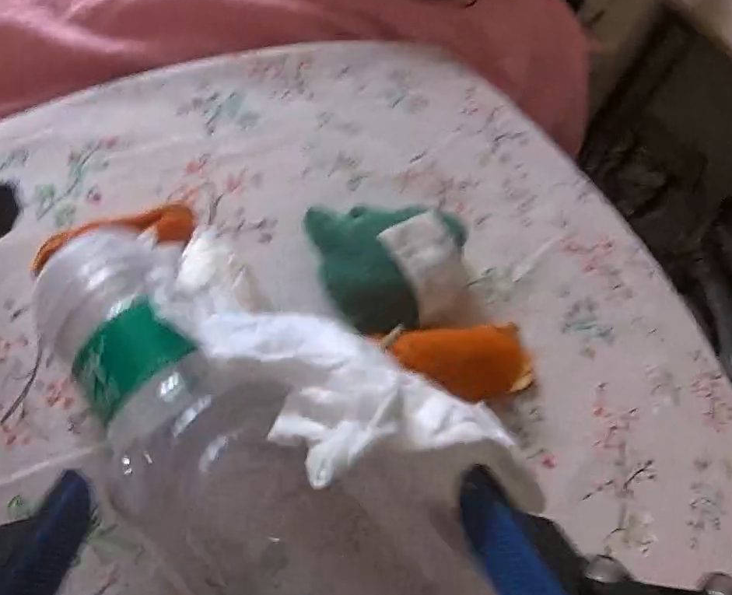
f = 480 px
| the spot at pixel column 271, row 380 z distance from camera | 9 centimetres |
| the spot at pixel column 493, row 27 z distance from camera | 40 centimetres |
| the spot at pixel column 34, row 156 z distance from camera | 17 centimetres |
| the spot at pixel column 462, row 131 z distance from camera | 28 centimetres |
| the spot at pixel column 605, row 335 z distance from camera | 23 centimetres |
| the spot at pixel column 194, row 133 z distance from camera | 21 centimetres |
